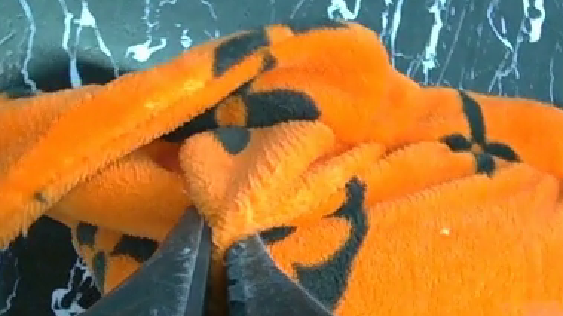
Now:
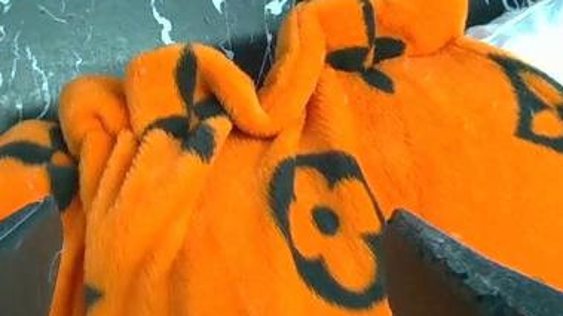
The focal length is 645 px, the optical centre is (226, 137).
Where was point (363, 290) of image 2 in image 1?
out of view
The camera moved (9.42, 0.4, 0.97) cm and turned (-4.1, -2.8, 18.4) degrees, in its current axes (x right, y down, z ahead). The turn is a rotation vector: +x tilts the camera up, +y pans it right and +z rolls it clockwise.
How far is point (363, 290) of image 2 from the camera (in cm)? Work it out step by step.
Same point in image 1: out of view, so can't triangulate
Depth by eye ≈ 20.4 cm
